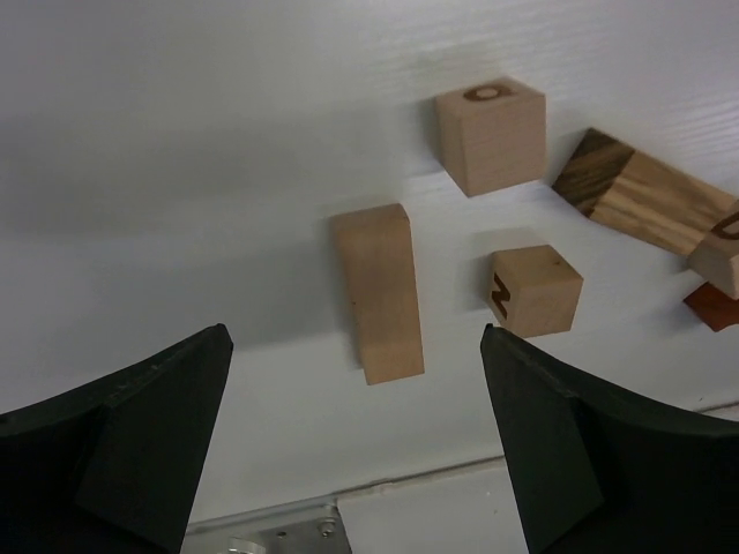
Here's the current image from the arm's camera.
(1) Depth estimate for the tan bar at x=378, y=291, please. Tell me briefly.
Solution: 0.196 meters, roughly.
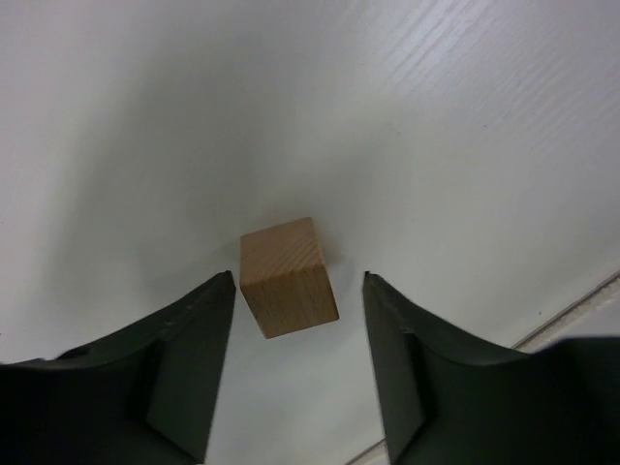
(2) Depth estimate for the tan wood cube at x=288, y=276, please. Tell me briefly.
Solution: 0.128 meters, roughly.
